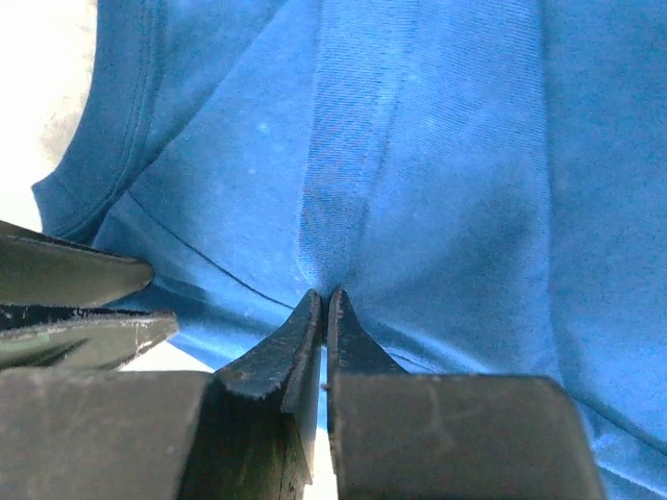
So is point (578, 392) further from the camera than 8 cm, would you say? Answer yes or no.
yes
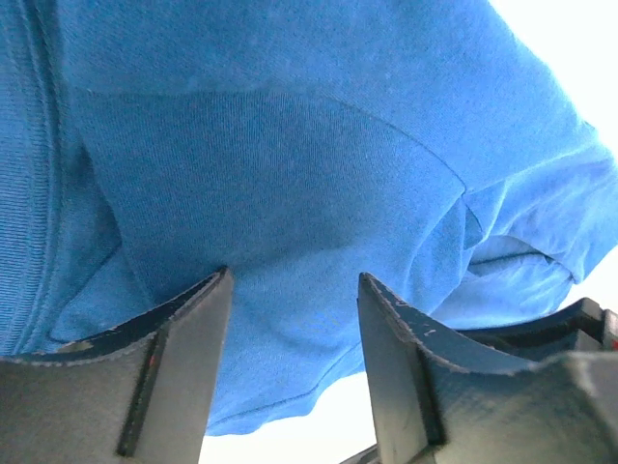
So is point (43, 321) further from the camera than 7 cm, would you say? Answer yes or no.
yes
